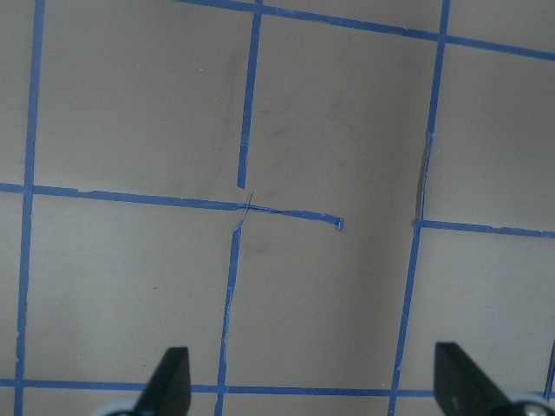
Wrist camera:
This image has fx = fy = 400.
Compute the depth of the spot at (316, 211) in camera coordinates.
512 mm.
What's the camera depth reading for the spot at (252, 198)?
500 mm.
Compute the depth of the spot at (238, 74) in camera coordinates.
482 mm.
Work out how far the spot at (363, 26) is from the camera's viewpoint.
495 mm.
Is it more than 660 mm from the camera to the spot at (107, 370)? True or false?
False.
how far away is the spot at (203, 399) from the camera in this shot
518 mm.
